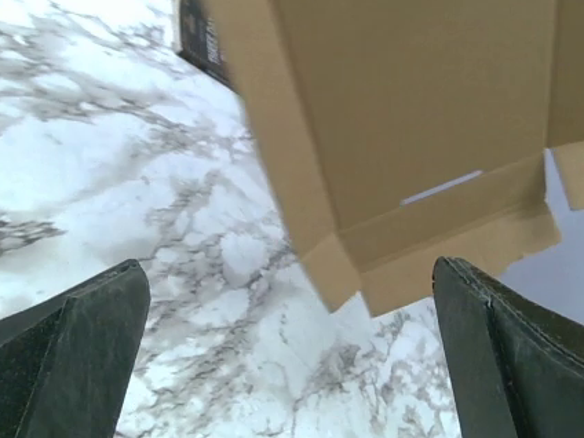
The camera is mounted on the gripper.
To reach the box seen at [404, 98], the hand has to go right.
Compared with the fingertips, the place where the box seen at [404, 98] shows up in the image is higher.
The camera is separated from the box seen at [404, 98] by 24.2 centimeters.
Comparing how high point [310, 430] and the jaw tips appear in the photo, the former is lower.
